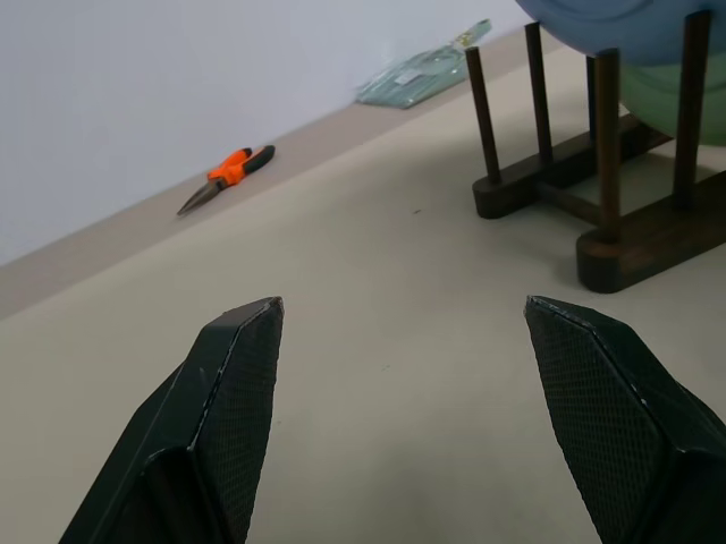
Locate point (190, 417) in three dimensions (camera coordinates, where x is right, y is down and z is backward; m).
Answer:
(-0.024, 0.020, -0.061)

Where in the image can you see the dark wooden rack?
(589, 187)

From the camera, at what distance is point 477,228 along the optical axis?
271mm

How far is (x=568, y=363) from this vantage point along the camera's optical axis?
0.08m

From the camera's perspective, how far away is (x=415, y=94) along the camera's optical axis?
56.6 centimetres

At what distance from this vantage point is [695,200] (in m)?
0.20

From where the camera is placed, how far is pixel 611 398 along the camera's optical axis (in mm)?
69

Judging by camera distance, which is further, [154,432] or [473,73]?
[473,73]

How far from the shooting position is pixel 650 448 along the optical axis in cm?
6.1

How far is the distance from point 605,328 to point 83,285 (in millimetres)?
438

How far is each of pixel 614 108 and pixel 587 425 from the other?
0.456 ft

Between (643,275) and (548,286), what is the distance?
0.04 m

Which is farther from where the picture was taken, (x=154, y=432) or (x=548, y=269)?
(x=548, y=269)

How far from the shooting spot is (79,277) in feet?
1.38

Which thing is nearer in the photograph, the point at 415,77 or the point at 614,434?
the point at 614,434

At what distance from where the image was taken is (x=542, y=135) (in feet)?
0.89

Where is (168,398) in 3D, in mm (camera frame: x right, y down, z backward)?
(-28, 18, -65)

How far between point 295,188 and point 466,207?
198mm
